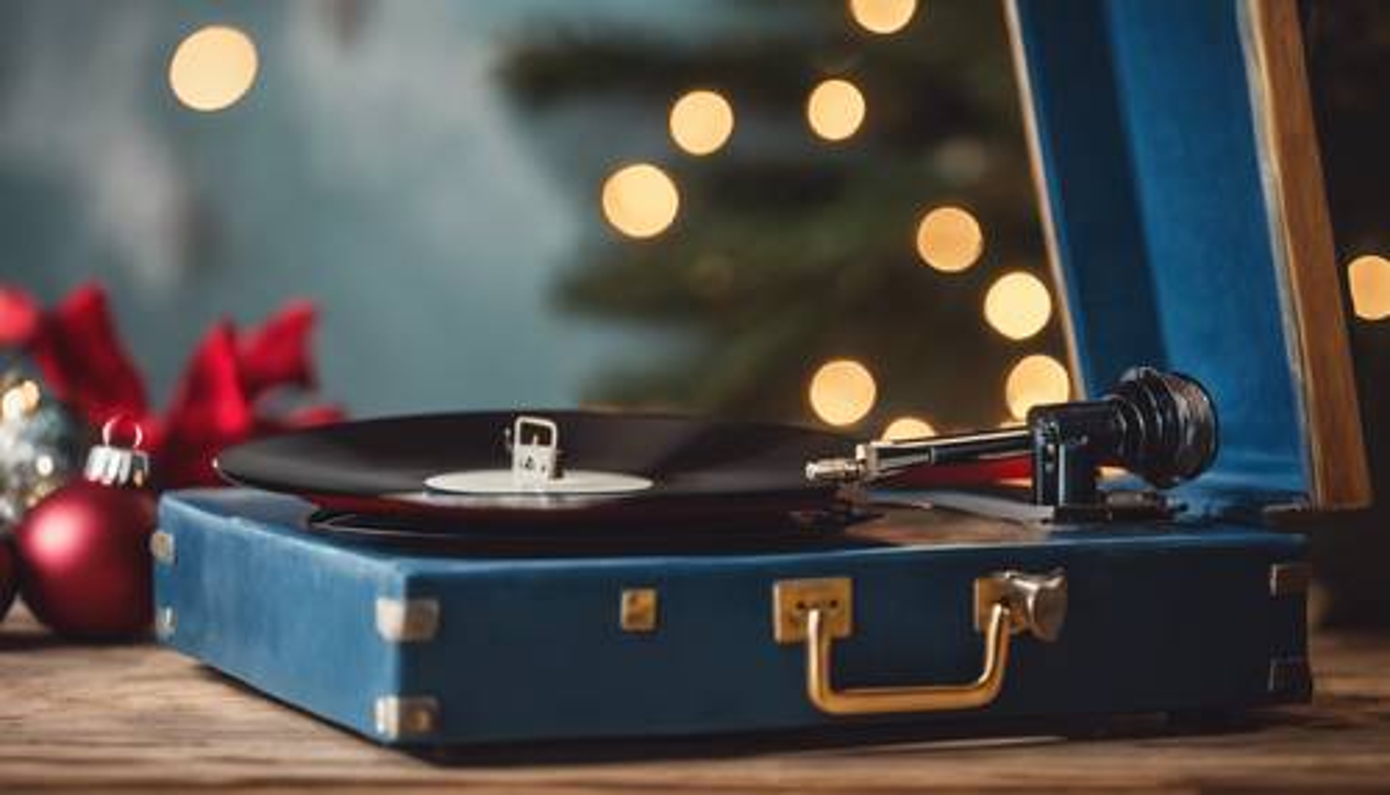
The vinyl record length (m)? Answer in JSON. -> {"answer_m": 0.27}
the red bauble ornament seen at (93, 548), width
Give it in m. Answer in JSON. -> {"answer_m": 0.07}
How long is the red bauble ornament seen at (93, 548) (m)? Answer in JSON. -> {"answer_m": 0.10}
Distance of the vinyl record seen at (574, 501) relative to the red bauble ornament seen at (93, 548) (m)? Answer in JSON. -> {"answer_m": 0.39}
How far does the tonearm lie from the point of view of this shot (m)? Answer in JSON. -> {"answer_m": 1.73}
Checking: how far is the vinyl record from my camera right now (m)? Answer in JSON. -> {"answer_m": 1.59}
